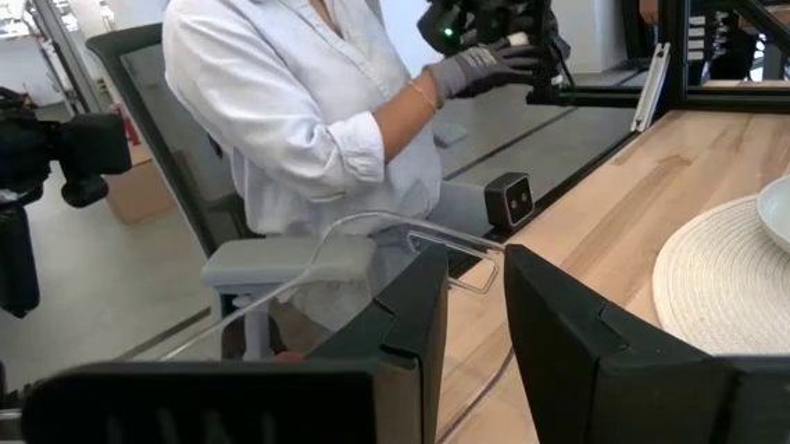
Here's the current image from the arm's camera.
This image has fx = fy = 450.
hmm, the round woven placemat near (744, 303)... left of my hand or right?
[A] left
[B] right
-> B
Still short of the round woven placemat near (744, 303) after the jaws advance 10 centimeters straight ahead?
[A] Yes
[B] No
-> A
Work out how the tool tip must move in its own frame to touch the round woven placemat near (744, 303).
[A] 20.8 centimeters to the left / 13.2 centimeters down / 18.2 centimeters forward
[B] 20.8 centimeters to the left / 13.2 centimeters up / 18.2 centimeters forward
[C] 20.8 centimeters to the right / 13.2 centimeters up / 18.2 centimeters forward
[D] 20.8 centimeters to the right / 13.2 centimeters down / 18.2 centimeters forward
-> D
